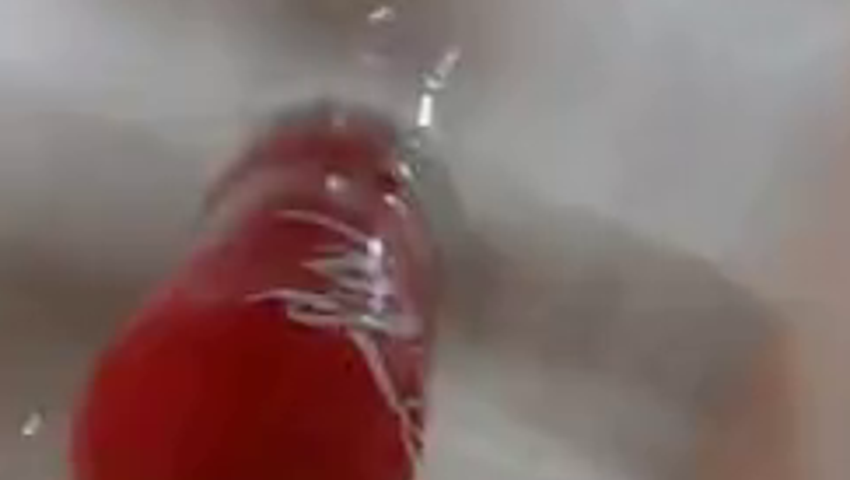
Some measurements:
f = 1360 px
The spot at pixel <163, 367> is 4.5 in above the table.
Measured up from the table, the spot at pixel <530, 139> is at 0.0 in.
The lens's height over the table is 11.2 in.
